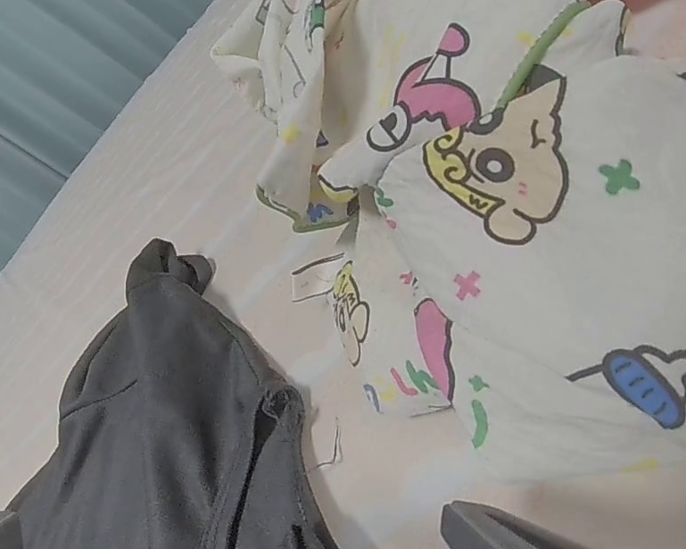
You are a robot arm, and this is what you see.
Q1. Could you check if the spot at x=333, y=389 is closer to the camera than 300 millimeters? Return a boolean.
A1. true

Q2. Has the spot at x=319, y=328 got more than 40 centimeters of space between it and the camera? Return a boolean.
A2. false

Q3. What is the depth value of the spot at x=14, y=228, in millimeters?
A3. around 1440 millimeters

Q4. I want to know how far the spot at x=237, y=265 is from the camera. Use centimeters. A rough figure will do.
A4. around 29 centimeters

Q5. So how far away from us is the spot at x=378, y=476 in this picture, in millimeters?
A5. around 160 millimeters

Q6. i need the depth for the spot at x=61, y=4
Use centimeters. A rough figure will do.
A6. around 111 centimeters

